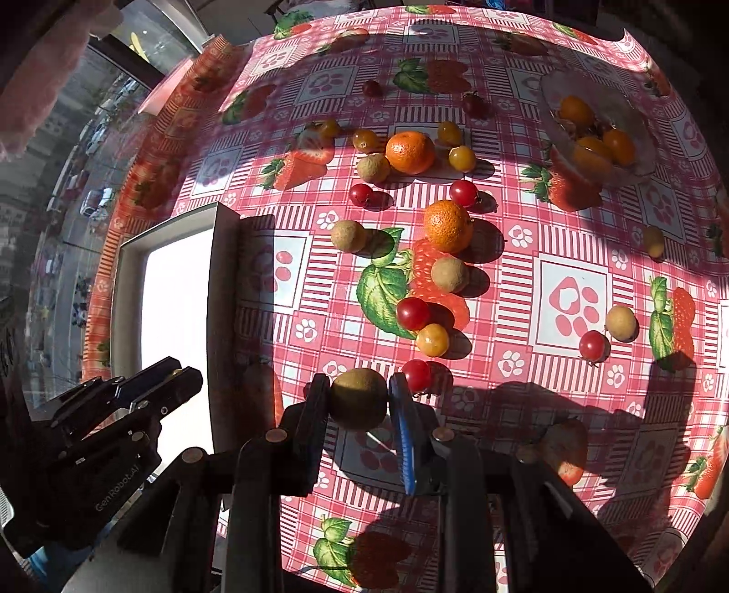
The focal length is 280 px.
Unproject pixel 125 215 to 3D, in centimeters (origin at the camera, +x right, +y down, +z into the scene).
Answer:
(-34.4, -14.2, 29.1)

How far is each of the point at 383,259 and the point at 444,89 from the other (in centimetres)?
20.5

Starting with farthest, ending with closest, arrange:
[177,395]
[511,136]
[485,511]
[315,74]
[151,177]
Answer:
[151,177] > [315,74] > [511,136] > [177,395] > [485,511]

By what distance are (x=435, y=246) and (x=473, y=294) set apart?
0.147 ft

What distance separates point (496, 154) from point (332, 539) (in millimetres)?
370

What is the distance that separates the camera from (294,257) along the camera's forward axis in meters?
0.235

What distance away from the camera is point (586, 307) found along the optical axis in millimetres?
159

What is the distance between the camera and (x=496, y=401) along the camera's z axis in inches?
6.82

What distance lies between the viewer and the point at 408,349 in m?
0.197

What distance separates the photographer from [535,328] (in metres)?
0.171

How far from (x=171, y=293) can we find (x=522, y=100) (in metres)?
0.440

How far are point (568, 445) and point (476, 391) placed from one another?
93 mm

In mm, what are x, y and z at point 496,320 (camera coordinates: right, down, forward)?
(98, 6, 181)

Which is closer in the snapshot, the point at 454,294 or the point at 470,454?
the point at 470,454

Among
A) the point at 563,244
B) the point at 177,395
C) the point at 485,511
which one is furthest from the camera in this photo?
the point at 563,244

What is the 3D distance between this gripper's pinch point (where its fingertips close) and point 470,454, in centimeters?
7.0

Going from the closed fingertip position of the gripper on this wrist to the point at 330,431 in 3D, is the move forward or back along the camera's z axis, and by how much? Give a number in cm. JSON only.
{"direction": "forward", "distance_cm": 7.7}

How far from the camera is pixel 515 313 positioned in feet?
0.580

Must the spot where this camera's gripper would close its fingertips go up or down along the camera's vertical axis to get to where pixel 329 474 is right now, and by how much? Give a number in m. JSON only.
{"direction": "down", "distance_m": 0.096}

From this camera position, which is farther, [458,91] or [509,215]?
[458,91]

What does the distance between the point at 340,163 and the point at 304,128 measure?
7.6cm

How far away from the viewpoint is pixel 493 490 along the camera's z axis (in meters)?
0.061

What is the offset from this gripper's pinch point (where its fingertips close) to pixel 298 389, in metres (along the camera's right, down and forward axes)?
(-0.049, 0.027, 0.090)

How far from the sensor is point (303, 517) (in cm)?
20.3

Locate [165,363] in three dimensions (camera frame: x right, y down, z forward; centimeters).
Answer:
(-13.6, 3.7, 16.3)

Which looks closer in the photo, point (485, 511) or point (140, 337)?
point (485, 511)

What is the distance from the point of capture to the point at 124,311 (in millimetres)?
279
